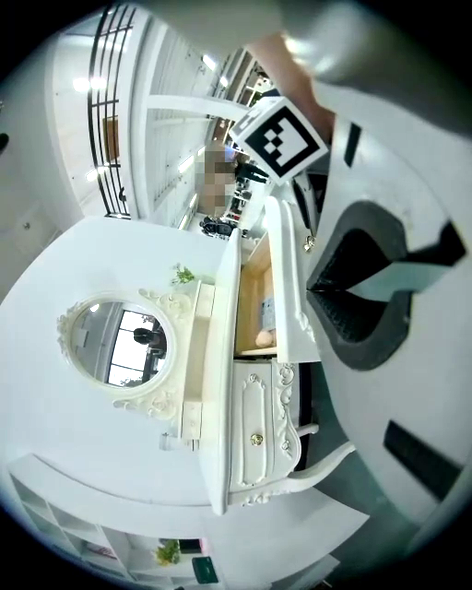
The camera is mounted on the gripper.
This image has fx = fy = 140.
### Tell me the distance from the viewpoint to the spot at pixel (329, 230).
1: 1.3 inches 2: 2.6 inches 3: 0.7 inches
2

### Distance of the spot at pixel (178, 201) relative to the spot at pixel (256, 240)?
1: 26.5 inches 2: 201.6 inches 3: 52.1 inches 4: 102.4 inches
2

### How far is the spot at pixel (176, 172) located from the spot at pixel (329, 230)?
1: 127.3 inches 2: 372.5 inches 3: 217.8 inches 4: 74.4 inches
3

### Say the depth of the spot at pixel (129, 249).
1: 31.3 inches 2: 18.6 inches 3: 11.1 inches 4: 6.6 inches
1

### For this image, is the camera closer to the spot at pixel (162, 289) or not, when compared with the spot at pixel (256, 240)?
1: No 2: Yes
1

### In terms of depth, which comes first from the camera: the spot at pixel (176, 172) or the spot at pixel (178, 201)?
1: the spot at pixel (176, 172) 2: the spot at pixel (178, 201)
1

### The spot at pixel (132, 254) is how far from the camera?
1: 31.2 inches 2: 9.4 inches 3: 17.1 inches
1

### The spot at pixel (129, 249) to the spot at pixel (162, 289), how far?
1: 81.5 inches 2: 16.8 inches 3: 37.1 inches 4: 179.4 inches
2

